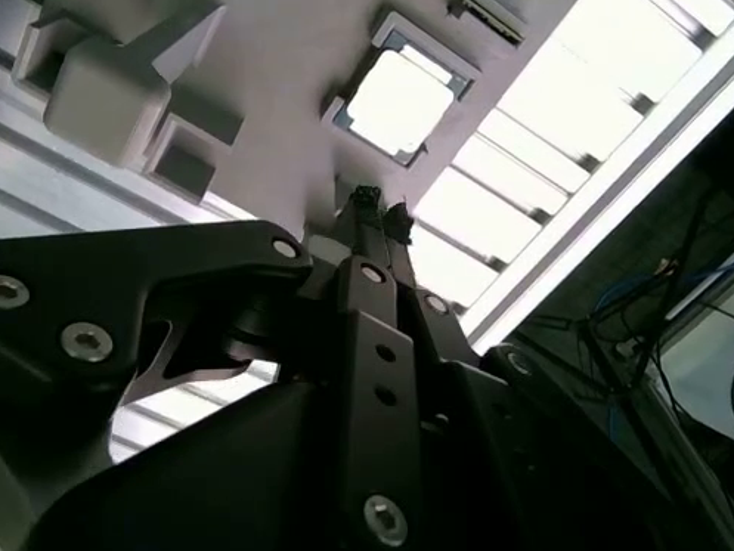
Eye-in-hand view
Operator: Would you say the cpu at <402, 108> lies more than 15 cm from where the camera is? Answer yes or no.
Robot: yes
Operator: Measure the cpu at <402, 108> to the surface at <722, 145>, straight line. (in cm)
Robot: approx 117.7 cm
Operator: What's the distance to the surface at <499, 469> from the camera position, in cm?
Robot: The surface at <499, 469> sits about 8.1 cm away.
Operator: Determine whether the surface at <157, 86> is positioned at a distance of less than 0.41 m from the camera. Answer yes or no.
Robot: yes
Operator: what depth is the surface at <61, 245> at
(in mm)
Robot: Somewhere near 84 mm.
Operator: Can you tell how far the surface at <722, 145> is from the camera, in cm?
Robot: Its depth is about 122.6 cm.
